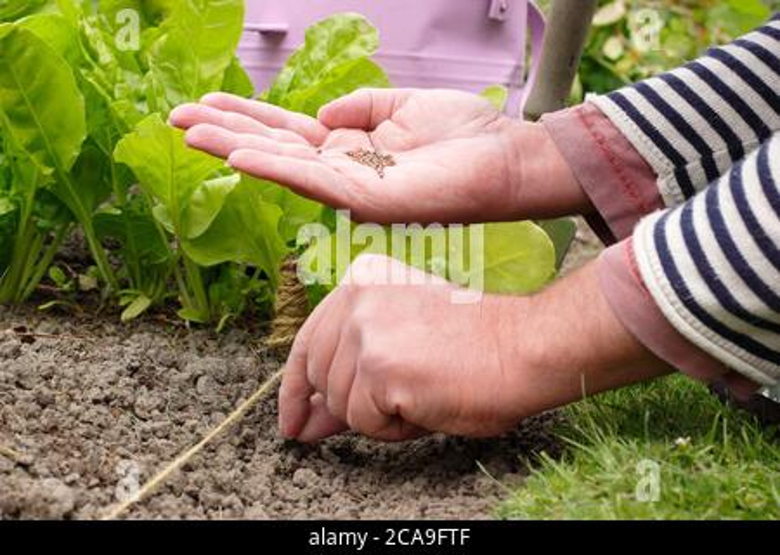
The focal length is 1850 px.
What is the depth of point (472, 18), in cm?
134.9
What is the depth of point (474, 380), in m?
0.915
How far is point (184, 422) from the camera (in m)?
1.020
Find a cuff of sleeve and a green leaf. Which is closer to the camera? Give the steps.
Cuff of sleeve: pixel (656, 321), depth ≈ 89.2 cm
Green leaf: pixel (446, 255), depth ≈ 107.0 cm
Comparison: 89.2 < 107.0
Closer to the camera: cuff of sleeve
